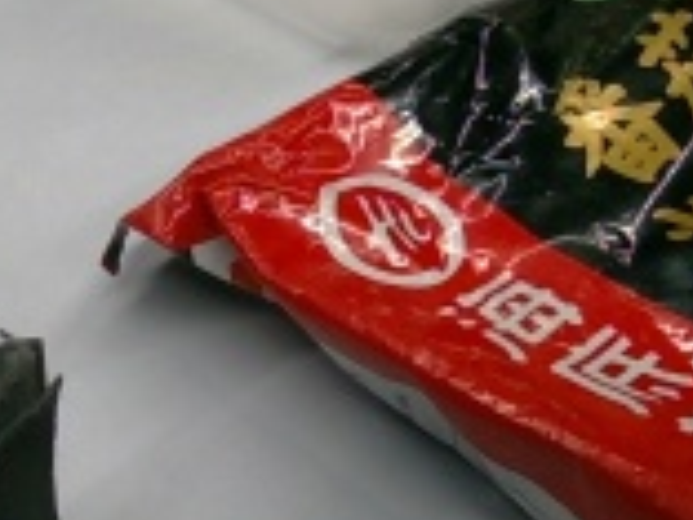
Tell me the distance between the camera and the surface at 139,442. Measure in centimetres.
~16.5 cm
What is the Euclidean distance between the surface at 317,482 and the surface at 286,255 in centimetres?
~3.8 cm
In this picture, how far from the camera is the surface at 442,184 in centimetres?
~17.6 cm
